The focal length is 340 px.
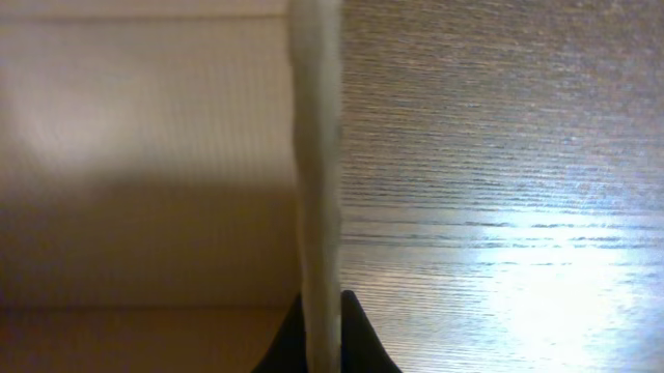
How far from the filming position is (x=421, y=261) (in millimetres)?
161

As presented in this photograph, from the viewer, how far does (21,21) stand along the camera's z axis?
0.399ft

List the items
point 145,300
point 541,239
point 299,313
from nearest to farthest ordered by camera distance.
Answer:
point 299,313
point 541,239
point 145,300

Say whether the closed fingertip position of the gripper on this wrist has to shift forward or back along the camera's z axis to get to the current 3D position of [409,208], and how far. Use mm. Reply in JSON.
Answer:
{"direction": "forward", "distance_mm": 56}

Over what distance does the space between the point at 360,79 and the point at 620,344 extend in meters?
0.197

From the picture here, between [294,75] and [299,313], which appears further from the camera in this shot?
[294,75]

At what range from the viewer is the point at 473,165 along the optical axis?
0.143 m

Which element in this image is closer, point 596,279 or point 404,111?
point 404,111

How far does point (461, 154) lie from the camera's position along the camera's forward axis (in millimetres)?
141

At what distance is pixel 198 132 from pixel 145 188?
0.039m

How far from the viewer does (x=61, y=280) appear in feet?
0.580

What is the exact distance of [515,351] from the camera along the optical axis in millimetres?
182

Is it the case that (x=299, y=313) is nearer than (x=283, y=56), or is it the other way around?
(x=299, y=313)

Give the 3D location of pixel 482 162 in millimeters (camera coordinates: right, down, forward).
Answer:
(63, -11, 142)

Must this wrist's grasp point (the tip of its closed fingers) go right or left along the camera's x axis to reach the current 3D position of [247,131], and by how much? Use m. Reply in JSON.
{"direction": "left", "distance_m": 0.036}

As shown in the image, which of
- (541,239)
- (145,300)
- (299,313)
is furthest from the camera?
(145,300)

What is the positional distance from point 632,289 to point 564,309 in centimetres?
3.2

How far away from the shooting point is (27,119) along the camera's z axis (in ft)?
0.477

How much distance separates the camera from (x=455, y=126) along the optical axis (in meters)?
0.137

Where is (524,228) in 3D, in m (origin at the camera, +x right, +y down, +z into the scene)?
(0.087, 0.019, 0.153)

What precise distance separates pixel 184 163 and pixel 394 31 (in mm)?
106

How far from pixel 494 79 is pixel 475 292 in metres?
0.102

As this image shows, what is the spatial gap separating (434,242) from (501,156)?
0.158 feet

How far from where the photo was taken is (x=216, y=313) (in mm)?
179

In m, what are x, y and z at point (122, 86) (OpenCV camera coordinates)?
(-0.088, -0.042, 0.140)

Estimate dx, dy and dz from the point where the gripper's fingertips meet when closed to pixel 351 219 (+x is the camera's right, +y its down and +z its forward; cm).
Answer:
(0.9, -1.9, 5.8)

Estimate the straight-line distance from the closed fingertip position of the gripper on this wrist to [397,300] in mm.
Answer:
85
